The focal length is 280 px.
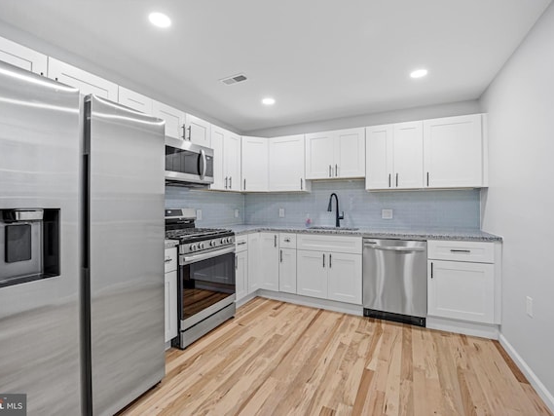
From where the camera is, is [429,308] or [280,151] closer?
[429,308]

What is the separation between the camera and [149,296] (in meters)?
1.78

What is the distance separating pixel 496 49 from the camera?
2.25m

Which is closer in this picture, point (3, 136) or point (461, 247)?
point (3, 136)

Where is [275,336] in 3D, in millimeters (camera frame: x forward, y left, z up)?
(2633, 22, -1202)

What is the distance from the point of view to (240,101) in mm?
3328

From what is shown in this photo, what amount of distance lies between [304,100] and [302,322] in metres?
2.49

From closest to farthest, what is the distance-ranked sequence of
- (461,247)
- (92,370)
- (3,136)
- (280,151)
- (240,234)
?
(3,136) → (92,370) → (461,247) → (240,234) → (280,151)

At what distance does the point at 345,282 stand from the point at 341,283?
0.05 m

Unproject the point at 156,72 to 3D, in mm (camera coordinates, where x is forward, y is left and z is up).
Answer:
(2574, 1118, 1249)

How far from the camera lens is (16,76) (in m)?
1.16

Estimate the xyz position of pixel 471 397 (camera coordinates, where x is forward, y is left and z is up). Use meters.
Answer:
(1.82, -1.24, -1.20)

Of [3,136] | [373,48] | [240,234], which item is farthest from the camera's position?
[240,234]

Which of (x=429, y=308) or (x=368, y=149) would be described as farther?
(x=368, y=149)

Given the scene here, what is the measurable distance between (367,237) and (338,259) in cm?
43

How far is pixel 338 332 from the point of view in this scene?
274 cm

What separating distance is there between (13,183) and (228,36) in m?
1.64

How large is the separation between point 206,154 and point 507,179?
9.15 ft

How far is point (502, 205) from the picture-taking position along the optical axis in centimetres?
255

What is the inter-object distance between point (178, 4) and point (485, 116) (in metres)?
3.04

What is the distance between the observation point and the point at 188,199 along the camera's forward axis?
11.2ft

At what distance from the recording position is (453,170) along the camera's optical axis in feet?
10.2

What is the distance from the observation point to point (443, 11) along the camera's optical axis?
5.95 feet
